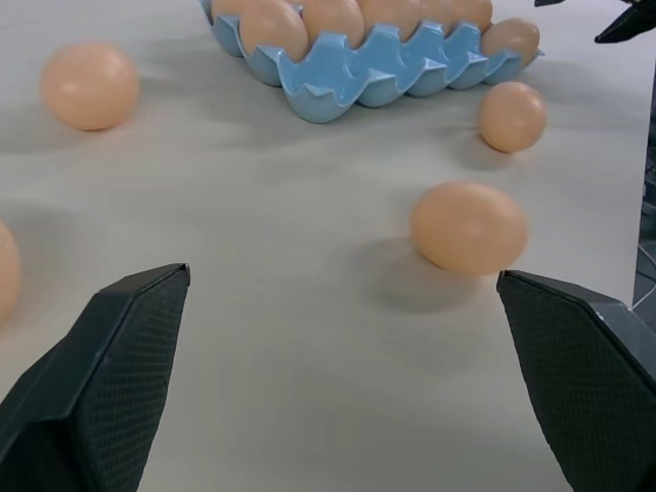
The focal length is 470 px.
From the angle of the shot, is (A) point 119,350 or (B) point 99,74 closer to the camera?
(A) point 119,350

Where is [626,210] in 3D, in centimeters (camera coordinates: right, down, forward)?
(17.3, -2.0, 27.1)

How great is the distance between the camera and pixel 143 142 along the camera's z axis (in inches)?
9.21

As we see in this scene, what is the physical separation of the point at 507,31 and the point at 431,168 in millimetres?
175

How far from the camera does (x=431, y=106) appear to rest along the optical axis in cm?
32.6

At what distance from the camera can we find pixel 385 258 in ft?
0.66

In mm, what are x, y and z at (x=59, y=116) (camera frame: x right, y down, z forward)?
(-126, -61, 211)

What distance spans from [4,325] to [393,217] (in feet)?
0.54

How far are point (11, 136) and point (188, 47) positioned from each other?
14.8 centimetres

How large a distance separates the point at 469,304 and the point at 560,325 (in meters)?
0.11

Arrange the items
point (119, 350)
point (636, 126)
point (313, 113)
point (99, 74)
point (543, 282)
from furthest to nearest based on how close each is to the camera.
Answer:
point (636, 126), point (313, 113), point (99, 74), point (543, 282), point (119, 350)

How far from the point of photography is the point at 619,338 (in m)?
0.07

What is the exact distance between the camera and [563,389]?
0.08 meters

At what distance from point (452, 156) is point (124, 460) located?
0.25 m

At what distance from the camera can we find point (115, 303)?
0.07m

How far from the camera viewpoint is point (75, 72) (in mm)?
206

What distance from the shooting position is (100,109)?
0.704 ft

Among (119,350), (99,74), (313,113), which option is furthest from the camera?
(313,113)

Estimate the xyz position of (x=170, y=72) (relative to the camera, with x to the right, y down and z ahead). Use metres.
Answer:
(-0.102, -0.113, 0.295)

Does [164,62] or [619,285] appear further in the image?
[164,62]

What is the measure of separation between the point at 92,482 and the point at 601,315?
7.8 cm

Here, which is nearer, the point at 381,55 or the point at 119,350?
the point at 119,350

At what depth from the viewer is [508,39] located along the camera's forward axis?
0.36 metres
